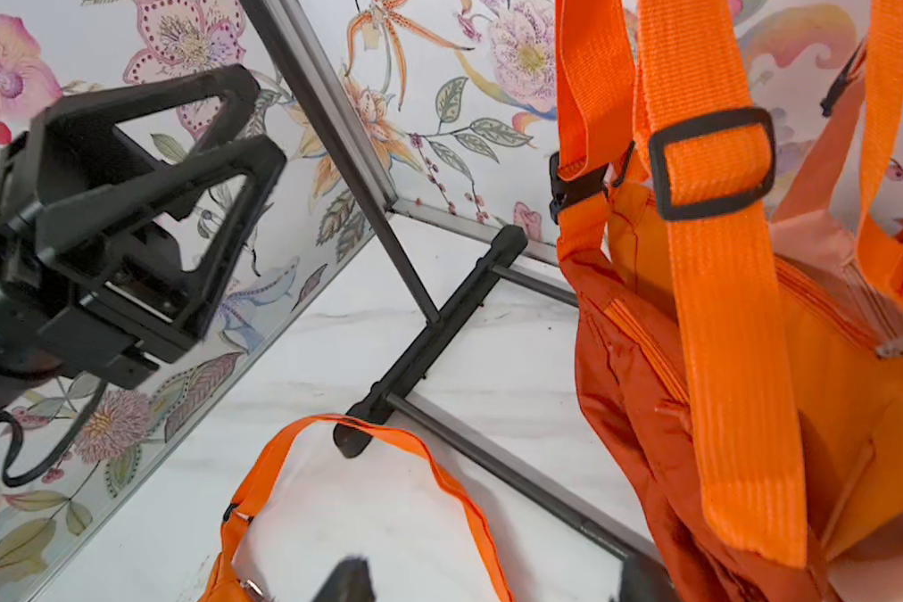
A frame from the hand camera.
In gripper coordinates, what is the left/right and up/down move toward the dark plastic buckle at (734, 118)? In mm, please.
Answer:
Aligning the claw with the dark plastic buckle at (734, 118) in the gripper's own frame takes 76 mm to the right and 39 mm up.
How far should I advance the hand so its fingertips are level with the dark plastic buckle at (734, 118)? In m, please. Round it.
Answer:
Roughly 0.13 m.
